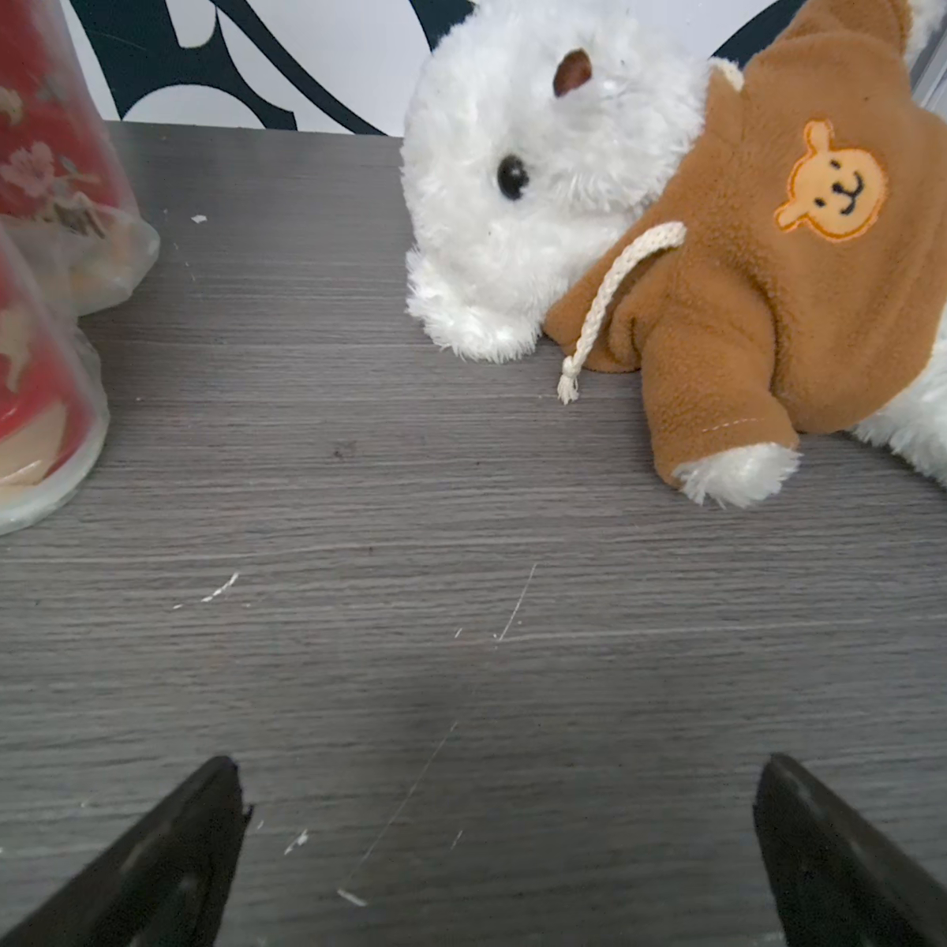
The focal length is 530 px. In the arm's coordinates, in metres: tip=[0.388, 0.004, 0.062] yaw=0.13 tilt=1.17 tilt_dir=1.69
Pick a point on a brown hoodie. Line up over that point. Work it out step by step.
Brown hoodie: pixel (776, 323)
Going straight down, the gripper lands at: (503, 833)
Error right in the picture ≈ 0.086 m
Error up in the picture ≈ 0.127 m
Picture right, in the arm's axes = (cos(yaw), sin(yaw)) = (cos(0.13), sin(0.13)) = (0.992, 0.130)
Picture up, in the arm's axes = (-sin(yaw), cos(yaw)) = (-0.130, 0.992)
Move = error right × picture right + error up × picture up = 0.086 × (0.992, 0.130) + 0.127 × (-0.130, 0.992) = (0.069, 0.137) m
New position = tip + move = (0.388, 0.004) + (0.069, 0.137) = (0.457, 0.141) m
Length of the move = √(0.069² + 0.137²) = 0.153 m
Lined up before moving (within 0.02 m)? 0.153 ≥ 0.02, so no
